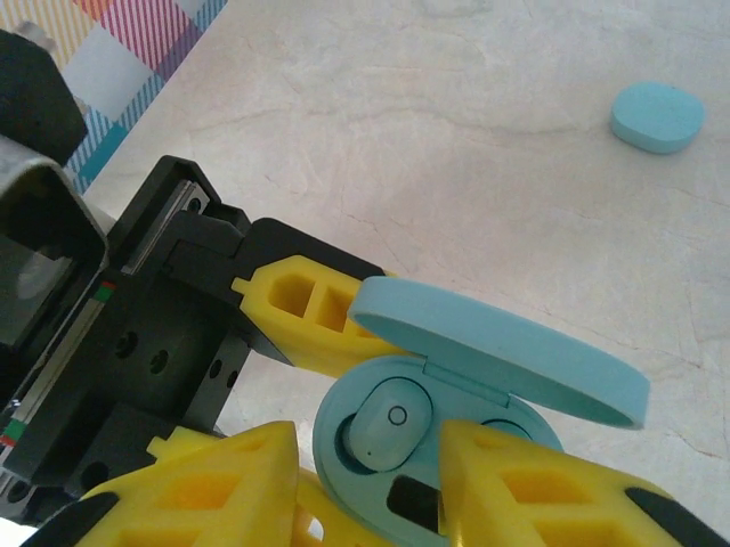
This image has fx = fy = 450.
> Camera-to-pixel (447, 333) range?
76 mm
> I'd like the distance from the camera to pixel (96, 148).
606 mm
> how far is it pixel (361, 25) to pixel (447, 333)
484 mm
